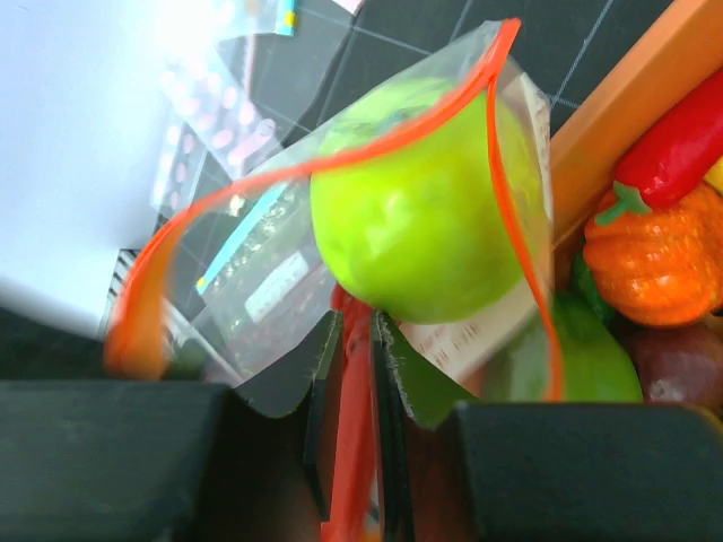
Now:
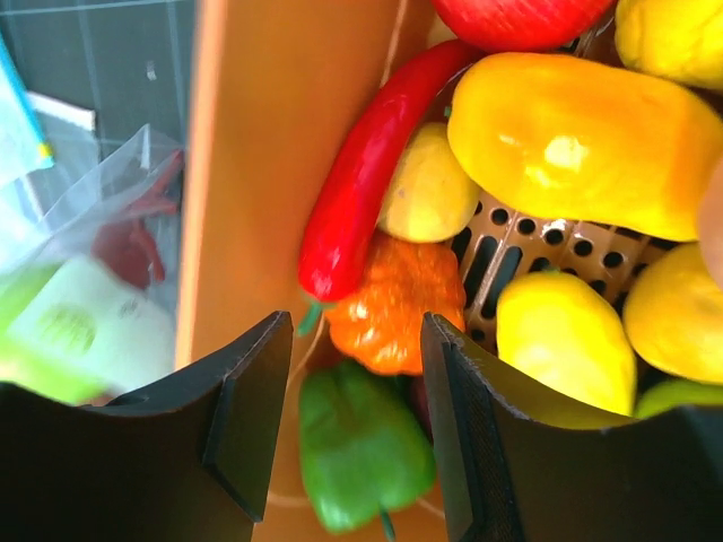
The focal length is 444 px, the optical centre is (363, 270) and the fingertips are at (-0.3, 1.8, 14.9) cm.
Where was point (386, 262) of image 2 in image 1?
[699, 198]
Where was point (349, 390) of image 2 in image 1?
[573, 312]
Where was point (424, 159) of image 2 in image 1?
out of view
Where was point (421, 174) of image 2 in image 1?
out of view
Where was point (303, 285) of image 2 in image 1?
[627, 177]
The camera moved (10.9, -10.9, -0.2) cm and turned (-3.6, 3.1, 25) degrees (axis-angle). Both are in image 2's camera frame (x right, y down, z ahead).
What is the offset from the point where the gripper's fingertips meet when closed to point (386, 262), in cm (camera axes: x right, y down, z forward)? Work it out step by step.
Match in image 1: (699, 198)
Lens distortion: small
Without the rotation = (699, 198) rotated by (3.6, -3.1, -25) degrees = (604, 44)
Disparity in x = 604 - 386 = 218 px
Pixels from centre = 604 - 363 = 241 px
Depth = (focal length * move right - pixels from centre * move ahead) / disparity = (444 * 10.9 - 241 * (-0.2)) / 218 = (4839.6 - (-48.2)) / 218 = 4887.8 / 218 = 22.4 cm
Right of the camera = (x - centre x) * depth / focal length = (386 - 363) * 22.4 / 444 = 1.2 cm
Down from the camera = (y - centre y) * depth / focal length = (262 - 270) * 22.4 / 444 = -0.4 cm
From the fingertips = (right, down, depth) - fingertips = (1.2, -0.4, 22.4) - (-0.3, 1.8, 14.9) = (1.5, -2.2, 7.5) cm
If I closed now, would that point be between the fingertips? no
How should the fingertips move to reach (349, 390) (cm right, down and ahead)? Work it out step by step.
Match in image 1: (573, 312)
Lens distortion: small
Without the rotation = (573, 312) rotated by (3.6, -3.1, -25) degrees = (538, 199)
Disparity in y = 199 - 390 = -191 px
Pixels from centre = 199 - 270 = -71 px
Depth = (focal length * move down - pixels from centre * move ahead) / disparity = (444 * (-10.9) - (-71) * (-0.2)) / (-191) = (-4839.6 - 14.2) / (-191) = -4853.8 / (-191) = 25.4 cm
Right of the camera = (x - centre x) * depth / focal length = (349 - 363) * 25.4 / 444 = -0.8 cm
Down from the camera = (y - centre y) * depth / focal length = (390 - 270) * 25.4 / 444 = 6.9 cm
From the fingertips = (right, down, depth) - fingertips = (-0.8, 6.9, 25.4) - (-0.3, 1.8, 14.9) = (-0.5, 5.1, 10.5) cm
If I closed now, would that point be between the fingertips? no
